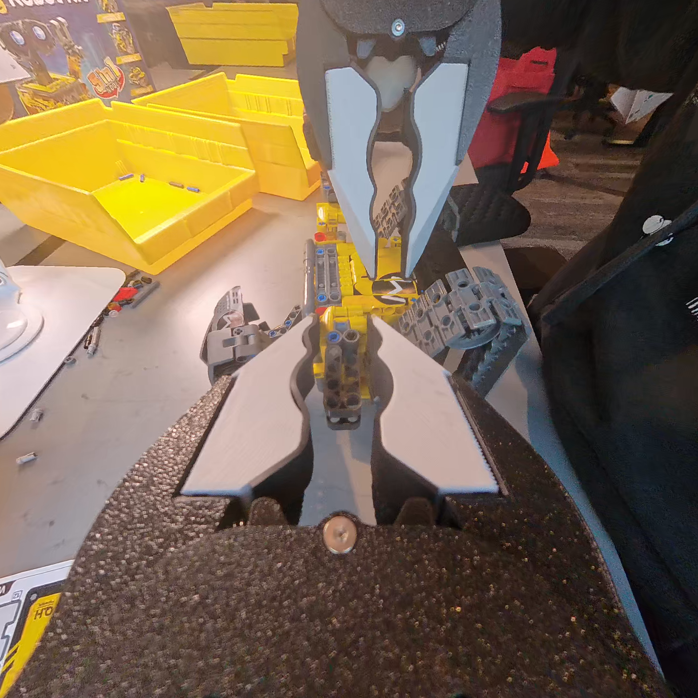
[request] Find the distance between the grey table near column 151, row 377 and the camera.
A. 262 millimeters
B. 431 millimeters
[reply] A
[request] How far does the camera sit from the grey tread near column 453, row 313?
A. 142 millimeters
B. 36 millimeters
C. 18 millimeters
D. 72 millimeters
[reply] A
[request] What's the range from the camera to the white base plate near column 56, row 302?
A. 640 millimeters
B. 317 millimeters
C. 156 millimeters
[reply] B
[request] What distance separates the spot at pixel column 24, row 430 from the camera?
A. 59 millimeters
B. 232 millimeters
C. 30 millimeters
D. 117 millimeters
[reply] B
